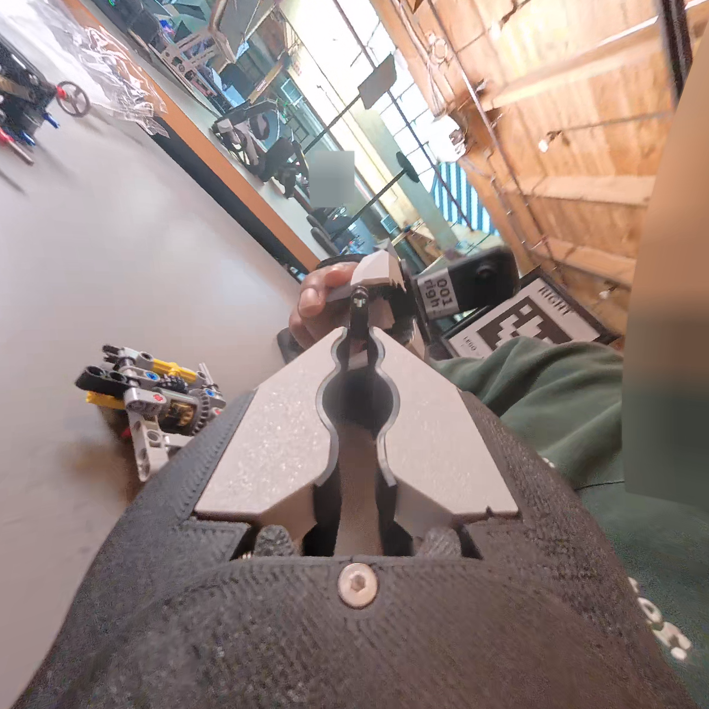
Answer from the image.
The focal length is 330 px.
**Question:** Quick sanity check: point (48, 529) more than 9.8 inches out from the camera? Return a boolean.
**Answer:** False

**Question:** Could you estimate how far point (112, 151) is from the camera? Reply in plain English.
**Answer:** 14.9 inches from the camera.

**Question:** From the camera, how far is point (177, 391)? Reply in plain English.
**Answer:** Close to 7.0 inches.

